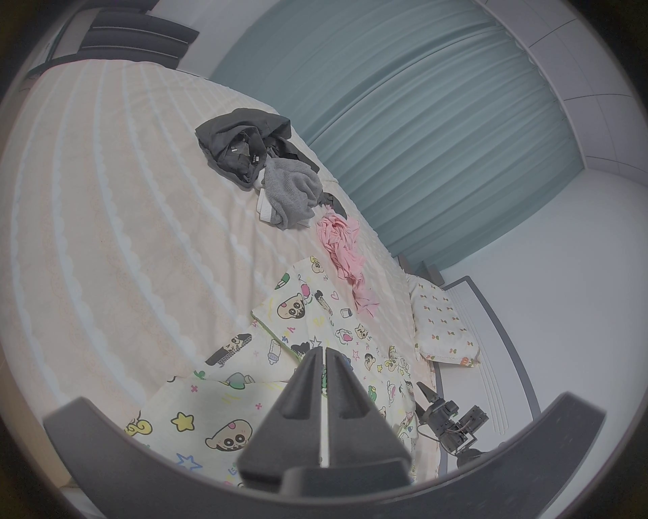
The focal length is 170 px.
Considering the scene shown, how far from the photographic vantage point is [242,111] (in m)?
0.352

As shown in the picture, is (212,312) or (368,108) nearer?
(212,312)

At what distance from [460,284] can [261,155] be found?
4.989 ft

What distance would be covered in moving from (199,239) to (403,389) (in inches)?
23.21

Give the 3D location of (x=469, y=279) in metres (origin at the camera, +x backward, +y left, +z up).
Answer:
(-1.118, -1.143, -0.157)

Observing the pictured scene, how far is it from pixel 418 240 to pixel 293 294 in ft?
5.108

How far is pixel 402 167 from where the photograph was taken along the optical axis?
49.33 inches

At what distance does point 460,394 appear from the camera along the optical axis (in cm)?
57.0

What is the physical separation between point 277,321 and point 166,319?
152mm

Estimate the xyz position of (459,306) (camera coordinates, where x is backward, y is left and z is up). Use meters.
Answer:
(-1.007, -0.950, -0.328)

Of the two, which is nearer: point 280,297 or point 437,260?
point 280,297

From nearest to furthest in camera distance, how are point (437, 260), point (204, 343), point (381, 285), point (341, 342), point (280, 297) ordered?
point (204, 343) < point (280, 297) < point (341, 342) < point (381, 285) < point (437, 260)

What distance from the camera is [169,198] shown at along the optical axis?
209mm

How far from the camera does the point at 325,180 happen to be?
92.0 centimetres

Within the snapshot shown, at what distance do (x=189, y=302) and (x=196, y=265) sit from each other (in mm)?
52

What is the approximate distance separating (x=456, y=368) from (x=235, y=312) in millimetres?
1092

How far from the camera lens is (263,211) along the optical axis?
1.147ft

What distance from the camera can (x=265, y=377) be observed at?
0.197 m

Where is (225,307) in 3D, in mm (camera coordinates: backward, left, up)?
(-211, 131, -65)

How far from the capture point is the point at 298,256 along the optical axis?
1.267 feet

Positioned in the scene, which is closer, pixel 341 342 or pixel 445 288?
pixel 341 342

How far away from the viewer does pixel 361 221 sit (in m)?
1.077

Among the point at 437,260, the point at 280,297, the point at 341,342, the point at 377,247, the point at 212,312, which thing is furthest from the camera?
the point at 437,260
